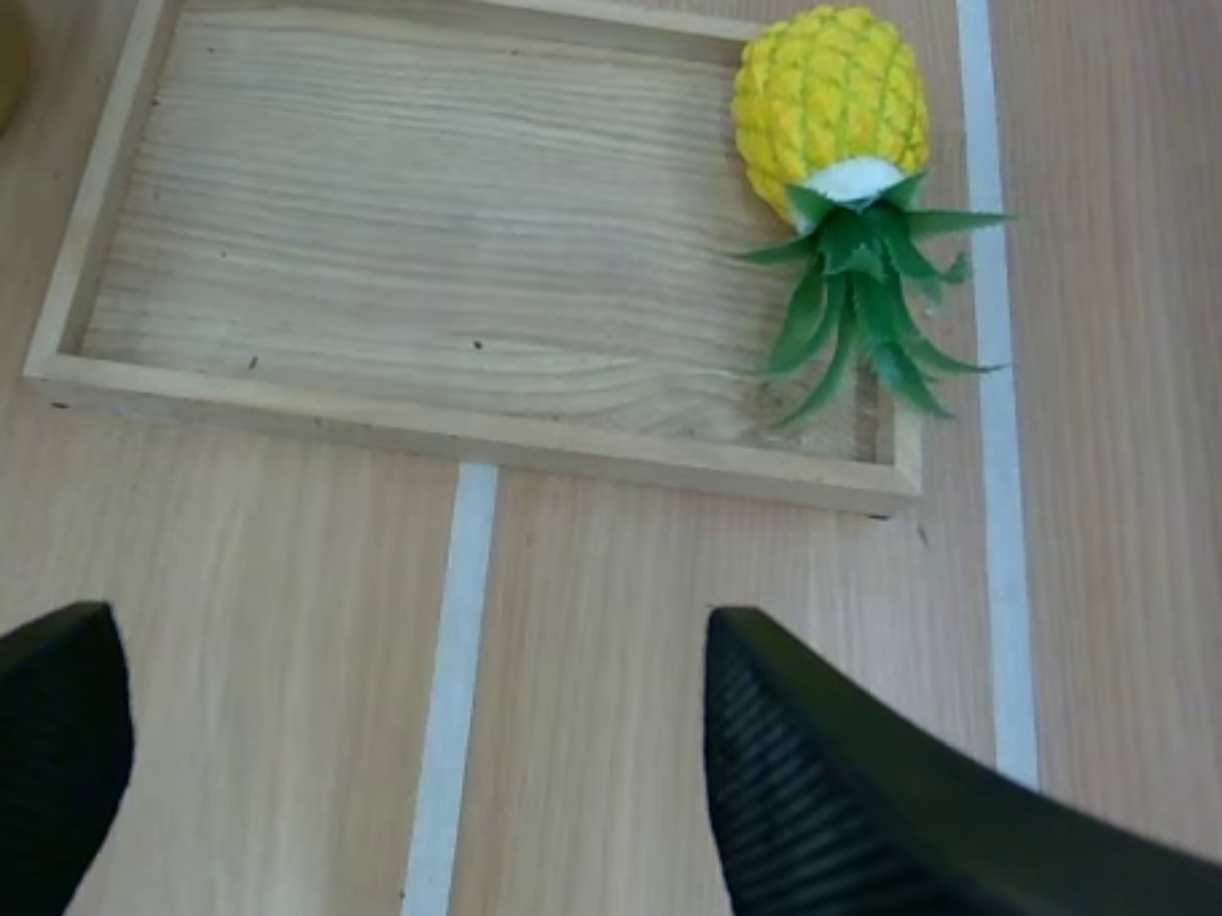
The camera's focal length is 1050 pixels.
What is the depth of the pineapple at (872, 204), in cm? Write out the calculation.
Physical size ≈ 11.3 cm
Opposite edges: (857, 9), (887, 386)
Size in pixels = √((887 - 857)² + (386 - 9)²) = 378 px
Distance = focal length · physical size / size in pixels = 1050 · 11.3 / 378 = 31.4 cm
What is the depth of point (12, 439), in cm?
31.3
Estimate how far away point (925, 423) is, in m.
0.34
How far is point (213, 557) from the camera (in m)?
0.30
